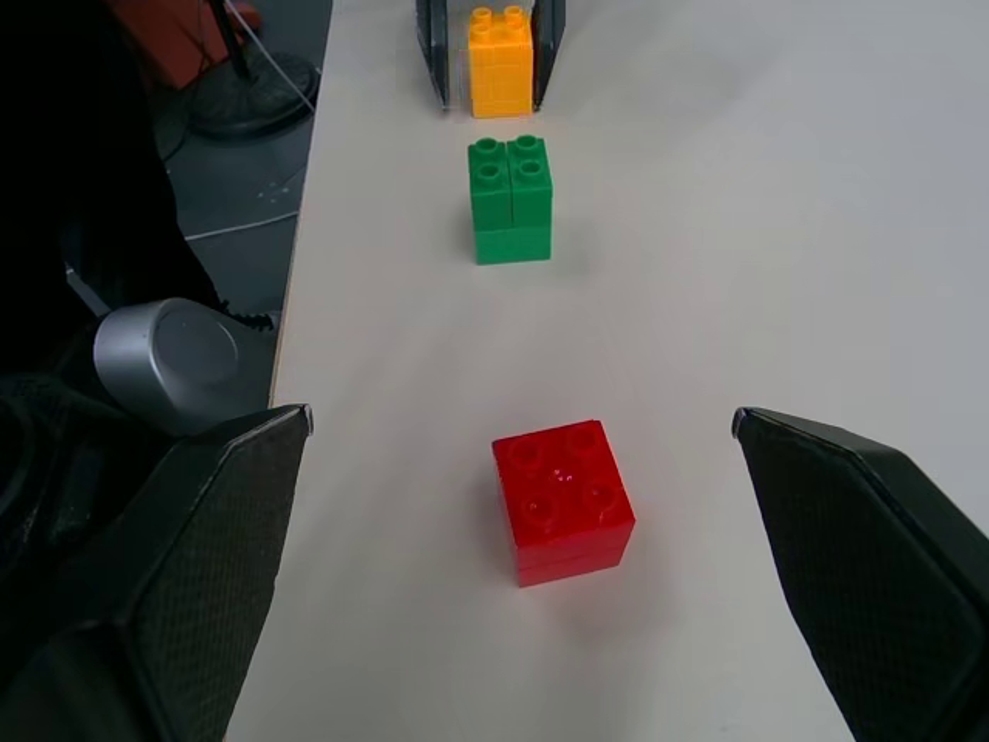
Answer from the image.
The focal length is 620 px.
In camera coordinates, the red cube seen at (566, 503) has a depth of 6 in.
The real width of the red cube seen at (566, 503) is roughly 1 in.
